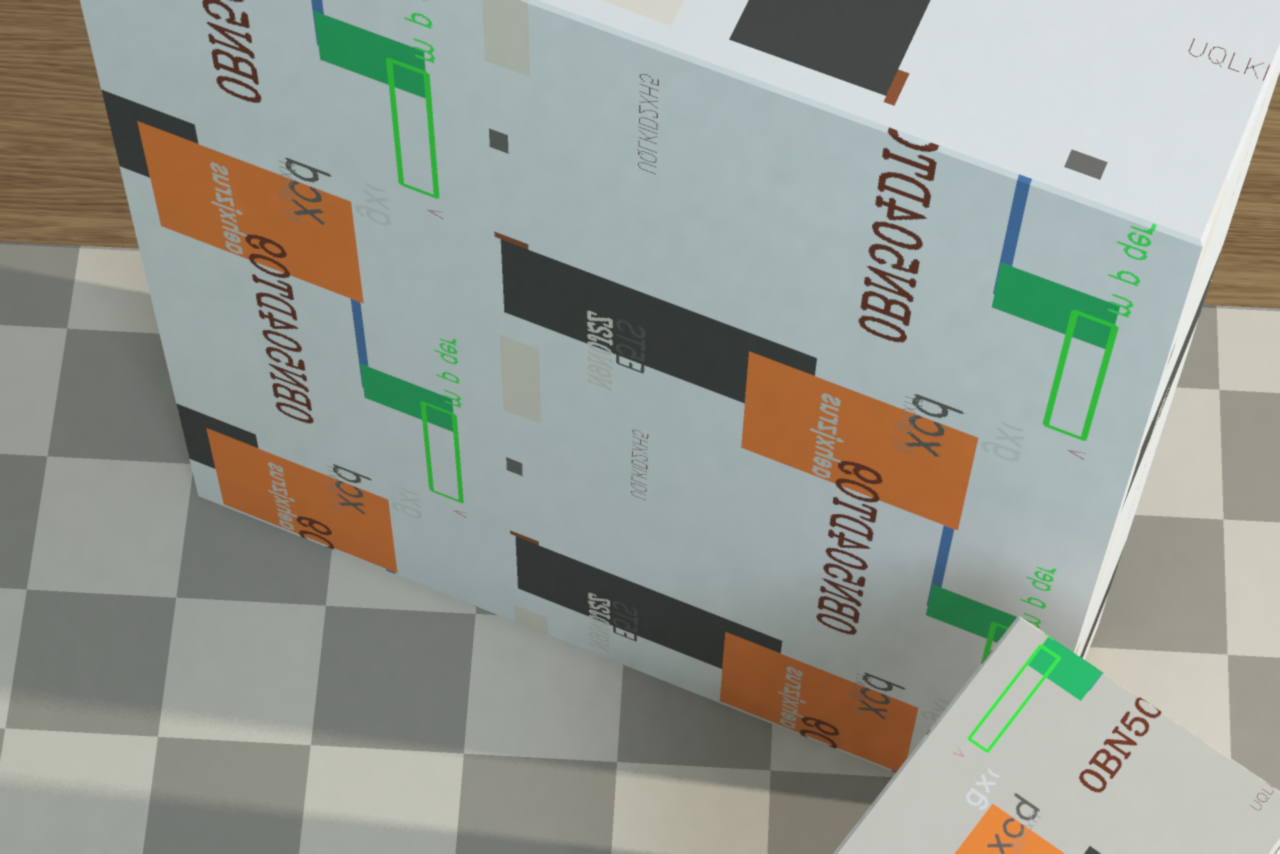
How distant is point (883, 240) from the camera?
608mm

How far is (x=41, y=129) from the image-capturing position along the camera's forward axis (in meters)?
1.760

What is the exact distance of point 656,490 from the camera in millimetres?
737

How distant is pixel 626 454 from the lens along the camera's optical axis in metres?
0.728

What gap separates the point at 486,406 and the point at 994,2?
0.622 feet

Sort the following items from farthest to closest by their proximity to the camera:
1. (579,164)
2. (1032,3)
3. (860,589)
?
1. (860,589)
2. (579,164)
3. (1032,3)

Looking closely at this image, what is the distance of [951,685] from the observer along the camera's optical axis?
2.495ft

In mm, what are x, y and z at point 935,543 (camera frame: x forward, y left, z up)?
(703, -63, -25)

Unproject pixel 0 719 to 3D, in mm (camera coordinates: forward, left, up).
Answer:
(822, 159, -73)

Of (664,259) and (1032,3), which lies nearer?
(1032,3)

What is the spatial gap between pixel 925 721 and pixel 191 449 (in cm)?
19.6

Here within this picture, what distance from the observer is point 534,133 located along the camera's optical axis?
2.056 feet

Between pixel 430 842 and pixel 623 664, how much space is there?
67mm

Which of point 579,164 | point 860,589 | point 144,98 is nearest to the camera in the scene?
point 579,164

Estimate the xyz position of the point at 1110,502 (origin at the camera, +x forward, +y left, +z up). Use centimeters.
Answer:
(65.7, -9.4, -1.5)

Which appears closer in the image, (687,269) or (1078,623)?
(687,269)

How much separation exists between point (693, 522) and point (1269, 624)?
17.8cm

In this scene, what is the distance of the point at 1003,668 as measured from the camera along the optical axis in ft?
2.154

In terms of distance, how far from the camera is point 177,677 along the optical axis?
82.8cm

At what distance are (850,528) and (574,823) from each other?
138mm

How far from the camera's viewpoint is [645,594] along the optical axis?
0.787m

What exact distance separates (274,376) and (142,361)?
0.364 ft

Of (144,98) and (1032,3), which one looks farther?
(144,98)
